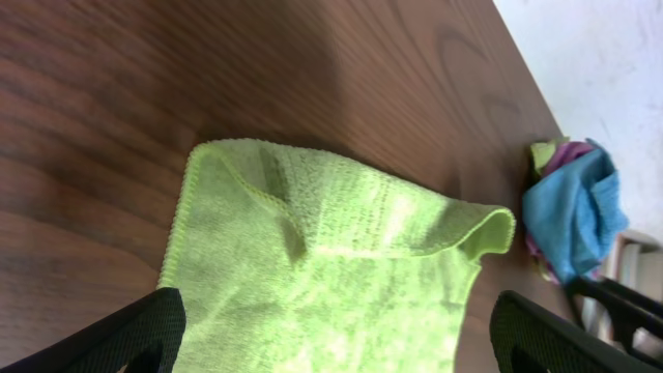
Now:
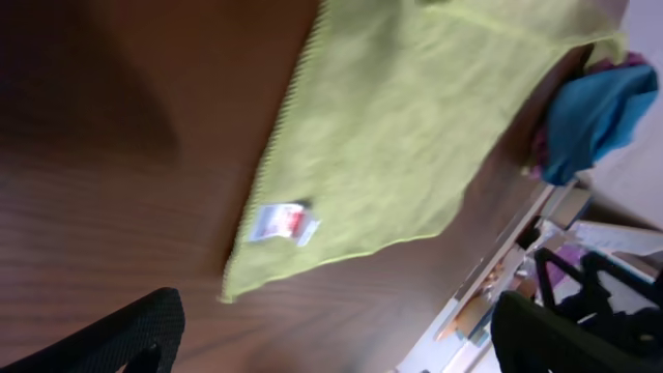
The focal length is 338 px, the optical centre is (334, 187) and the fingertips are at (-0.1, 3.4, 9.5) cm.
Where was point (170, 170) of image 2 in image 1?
out of view
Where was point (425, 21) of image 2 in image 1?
[281, 279]
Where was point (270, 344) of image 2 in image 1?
out of view
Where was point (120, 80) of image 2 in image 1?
out of view
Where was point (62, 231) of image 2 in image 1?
out of view
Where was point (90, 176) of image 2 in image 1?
out of view
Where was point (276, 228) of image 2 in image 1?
out of view
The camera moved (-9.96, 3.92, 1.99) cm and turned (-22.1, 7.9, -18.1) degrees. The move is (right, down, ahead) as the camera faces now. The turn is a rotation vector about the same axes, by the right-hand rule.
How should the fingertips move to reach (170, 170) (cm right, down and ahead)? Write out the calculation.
Same point in image 1: out of view, so can't triangulate
Depth by eye ≈ 12.2 cm
Right of the camera = (x − centre x) × depth / focal length = (170 − 334) × 12.2 / 338 = -5.9 cm
Down from the camera = (y − centre y) × depth / focal length = (170 − 187) × 12.2 / 338 = -0.6 cm
Offset = (right, down, depth) − fingertips = (-5.9, -0.6, 12.2) − (-0.1, 3.4, 9.5) = (-5.8, -4.0, 2.7) cm
Is that point where the fingertips would close? no
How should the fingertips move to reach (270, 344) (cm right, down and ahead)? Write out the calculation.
Same point in image 1: out of view, so can't triangulate
Depth by eye ≈ 27.0 cm
Right of the camera ≈ -5.1 cm
Down from the camera ≈ 12.7 cm
Offset = (right, down, depth) − fingertips = (-5.1, 12.7, 27.0) − (-0.1, 3.4, 9.5) = (-5.0, 9.3, 17.5) cm
Is that point where the fingertips would close? no
